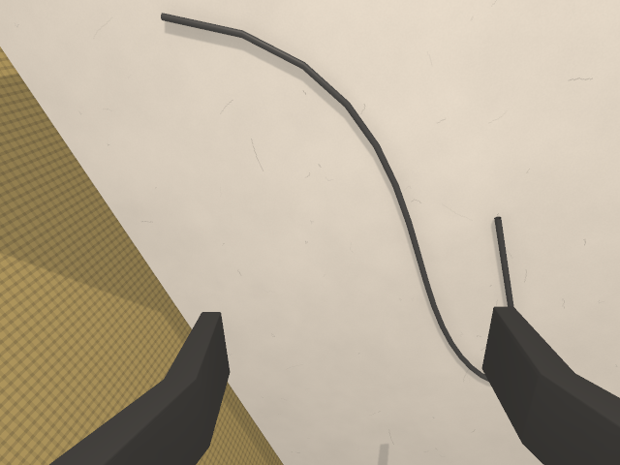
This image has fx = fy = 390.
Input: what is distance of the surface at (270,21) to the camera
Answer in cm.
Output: 18.2cm
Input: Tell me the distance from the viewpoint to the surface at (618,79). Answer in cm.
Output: 16.4cm
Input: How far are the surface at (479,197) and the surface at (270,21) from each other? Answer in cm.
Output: 13.4cm
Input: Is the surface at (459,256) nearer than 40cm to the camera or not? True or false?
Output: true
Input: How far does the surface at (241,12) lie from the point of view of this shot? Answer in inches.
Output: 7.2in
